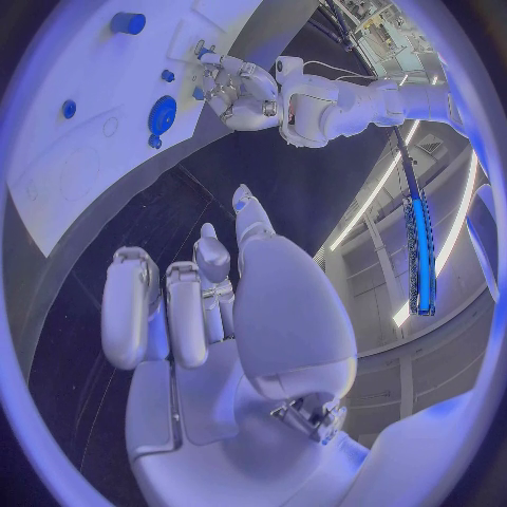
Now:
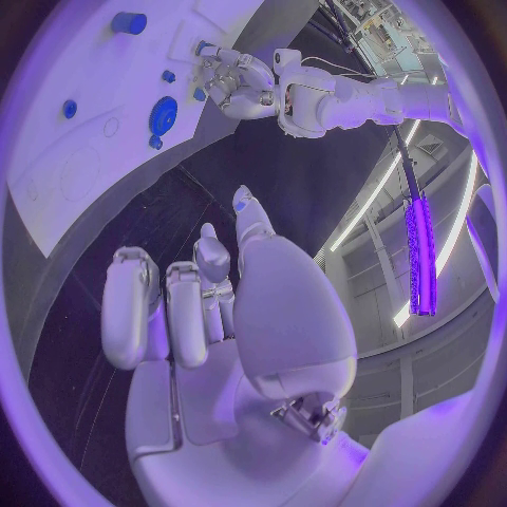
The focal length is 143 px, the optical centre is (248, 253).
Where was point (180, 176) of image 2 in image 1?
[179, 176]
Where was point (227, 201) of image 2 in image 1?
[227, 200]
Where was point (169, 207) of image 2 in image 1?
[169, 206]
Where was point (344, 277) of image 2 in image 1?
[344, 276]
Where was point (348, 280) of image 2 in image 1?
[347, 279]
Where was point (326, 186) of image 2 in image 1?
[326, 185]
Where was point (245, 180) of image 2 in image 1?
[245, 179]
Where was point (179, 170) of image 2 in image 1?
[178, 169]
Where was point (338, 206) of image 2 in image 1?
[338, 205]
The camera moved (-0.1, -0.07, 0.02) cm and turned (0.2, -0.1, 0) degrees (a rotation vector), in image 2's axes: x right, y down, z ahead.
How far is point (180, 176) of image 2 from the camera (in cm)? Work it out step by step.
Same point in image 1: (179, 176)
Lens distortion: too large to triangulate
Estimated depth ≈ 89.0 cm
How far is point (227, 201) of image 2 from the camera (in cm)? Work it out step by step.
Same point in image 1: (227, 200)
Lens distortion: too large to triangulate
Estimated depth ≈ 108.9 cm
